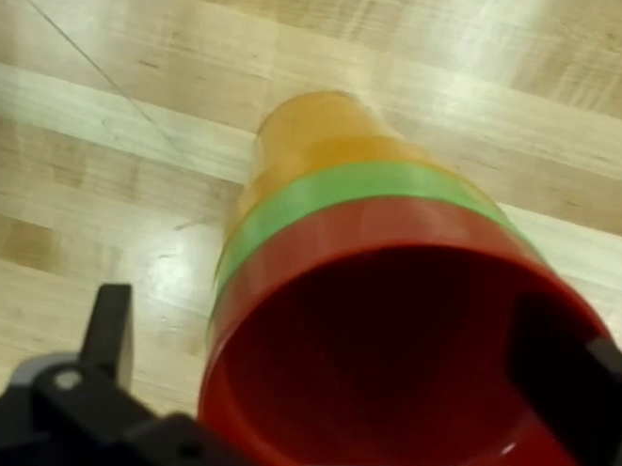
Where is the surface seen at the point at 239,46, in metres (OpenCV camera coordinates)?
(-0.033, -0.086, 0.316)

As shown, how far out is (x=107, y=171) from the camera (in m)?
0.332

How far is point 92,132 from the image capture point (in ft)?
1.064

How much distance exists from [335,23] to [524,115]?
0.097 metres

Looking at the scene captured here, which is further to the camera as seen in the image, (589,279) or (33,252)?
(589,279)

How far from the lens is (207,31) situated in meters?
0.312

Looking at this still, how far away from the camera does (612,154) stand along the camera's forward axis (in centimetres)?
34.7

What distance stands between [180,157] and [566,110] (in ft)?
0.588

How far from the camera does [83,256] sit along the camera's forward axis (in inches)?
13.69

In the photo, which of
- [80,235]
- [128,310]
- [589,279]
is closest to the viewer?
[128,310]

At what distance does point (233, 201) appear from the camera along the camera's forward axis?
342 millimetres

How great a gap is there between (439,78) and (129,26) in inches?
5.66

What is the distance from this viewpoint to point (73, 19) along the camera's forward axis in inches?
12.00

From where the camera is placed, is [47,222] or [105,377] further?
[47,222]

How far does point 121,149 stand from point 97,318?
0.210 m

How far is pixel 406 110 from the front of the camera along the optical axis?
1.090 feet

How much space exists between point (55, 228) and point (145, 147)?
6.6cm

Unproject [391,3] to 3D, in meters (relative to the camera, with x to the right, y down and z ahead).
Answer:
(0.034, -0.101, 0.315)

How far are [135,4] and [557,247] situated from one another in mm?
234

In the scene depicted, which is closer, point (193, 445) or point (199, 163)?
point (193, 445)

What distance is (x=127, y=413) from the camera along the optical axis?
10.4cm

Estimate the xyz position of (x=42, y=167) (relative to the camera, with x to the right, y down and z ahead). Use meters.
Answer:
(-0.134, -0.033, 0.329)

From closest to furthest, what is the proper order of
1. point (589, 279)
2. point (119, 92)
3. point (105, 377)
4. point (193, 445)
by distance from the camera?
1. point (193, 445)
2. point (105, 377)
3. point (119, 92)
4. point (589, 279)
